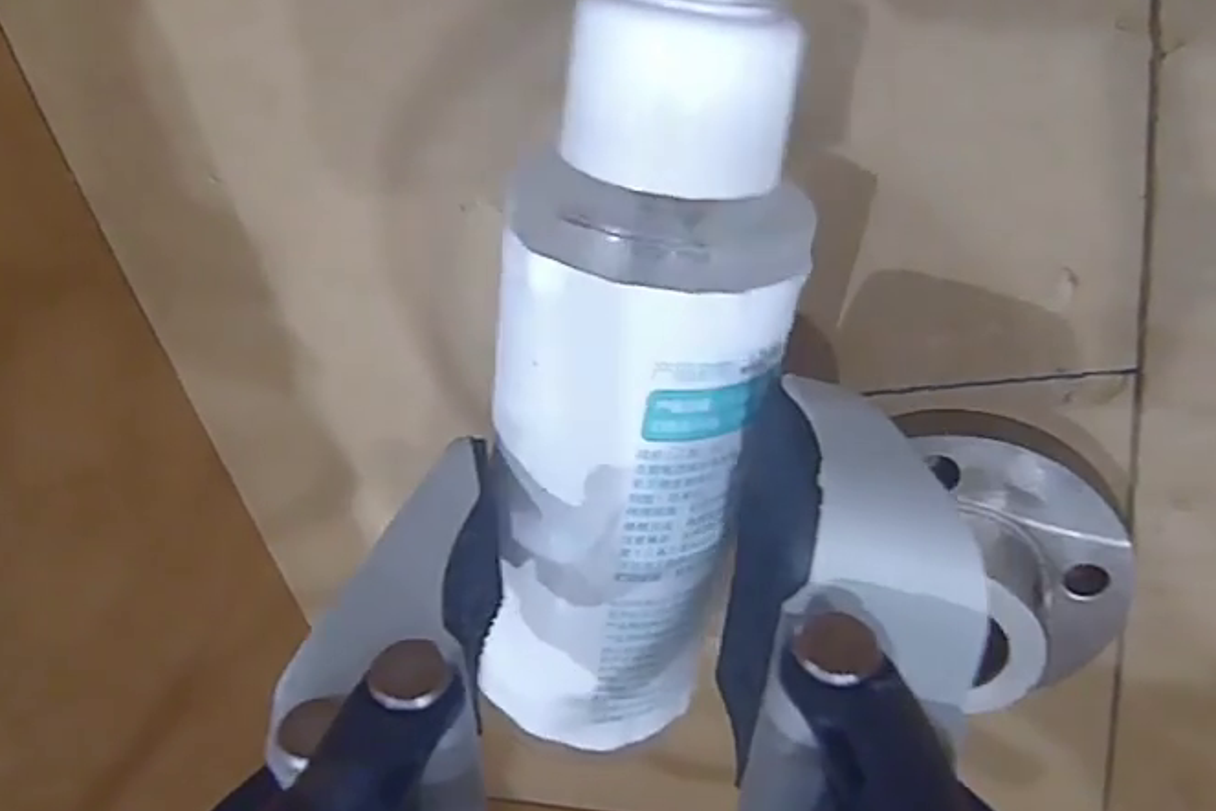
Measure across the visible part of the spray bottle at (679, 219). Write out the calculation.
Actual size: about 3.4 cm
Opposite edges: (518, 175), (810, 255)
Apparent size = sqrt((810 - 518)^2 + (255 - 175)^2) = 303 px
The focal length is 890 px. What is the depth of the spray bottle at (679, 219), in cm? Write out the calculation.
Depth = focal length * actual size / apparent size = 890 * 3.4 / 303 = 10.0 cm
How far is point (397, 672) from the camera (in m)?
0.084
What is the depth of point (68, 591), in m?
0.162
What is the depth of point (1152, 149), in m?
0.103
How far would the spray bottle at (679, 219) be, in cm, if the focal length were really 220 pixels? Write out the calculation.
Depth = focal length * actual size / apparent size = 220 * 3.4 / 303 = 2.5 cm
